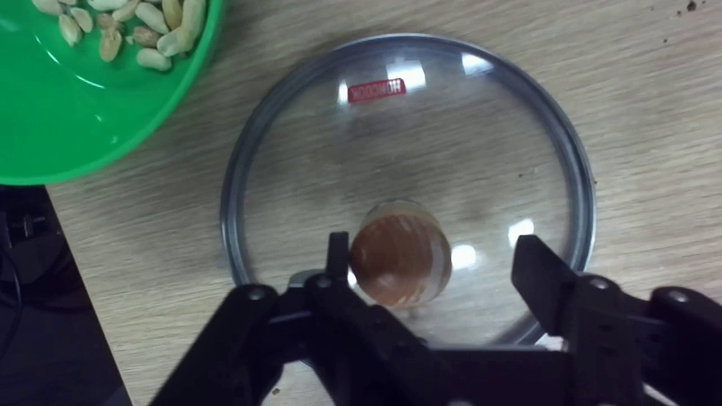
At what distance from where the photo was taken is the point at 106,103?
18.3cm

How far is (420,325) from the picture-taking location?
0.702 feet

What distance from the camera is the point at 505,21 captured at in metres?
0.184

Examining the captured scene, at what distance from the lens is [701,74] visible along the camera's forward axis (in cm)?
18.0

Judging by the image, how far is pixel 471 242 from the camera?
203 millimetres

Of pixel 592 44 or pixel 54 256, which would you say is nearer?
pixel 592 44

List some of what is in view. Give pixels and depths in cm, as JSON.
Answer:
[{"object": "tan wooden table", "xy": [660, 186], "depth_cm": 19.0}]

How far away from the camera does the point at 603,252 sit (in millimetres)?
198

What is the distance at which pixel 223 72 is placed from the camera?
200 mm

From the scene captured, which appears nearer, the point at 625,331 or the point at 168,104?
the point at 625,331

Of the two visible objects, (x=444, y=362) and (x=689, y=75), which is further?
(x=689, y=75)

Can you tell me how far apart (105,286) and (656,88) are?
0.949 ft

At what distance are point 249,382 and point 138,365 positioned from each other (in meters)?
0.181

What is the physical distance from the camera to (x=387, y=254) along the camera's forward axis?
0.143 meters

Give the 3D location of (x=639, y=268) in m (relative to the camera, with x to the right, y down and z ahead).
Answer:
(0.134, 0.031, 0.198)

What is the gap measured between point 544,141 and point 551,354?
123mm

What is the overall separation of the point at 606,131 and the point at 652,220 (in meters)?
0.048

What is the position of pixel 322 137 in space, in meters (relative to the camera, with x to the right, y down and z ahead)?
(-0.018, -0.033, 0.201)
